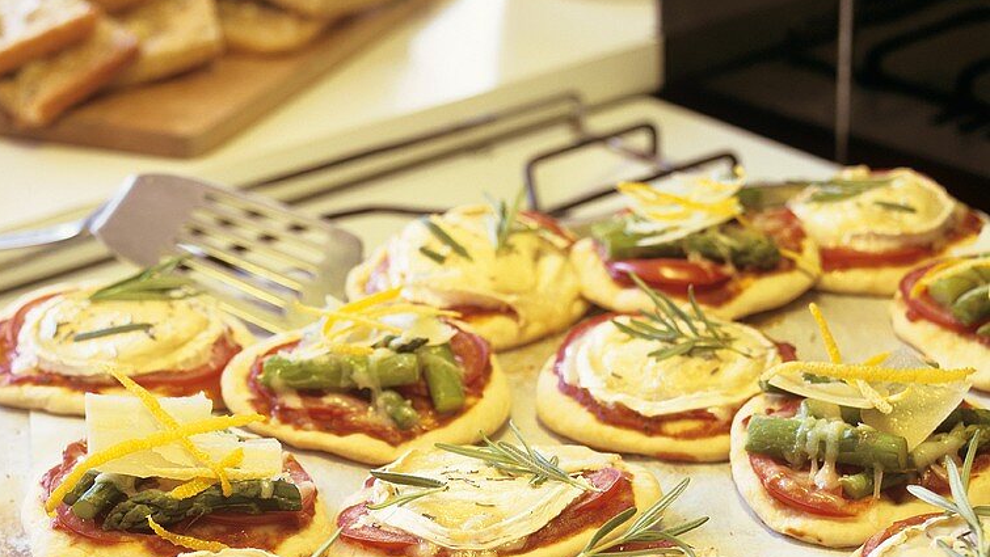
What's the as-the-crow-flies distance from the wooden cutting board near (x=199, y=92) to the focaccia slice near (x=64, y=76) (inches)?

About 2.4 in.

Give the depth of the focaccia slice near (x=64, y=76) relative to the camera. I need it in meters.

About 1.085 m.

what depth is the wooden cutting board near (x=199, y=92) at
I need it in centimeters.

About 110.0 cm.

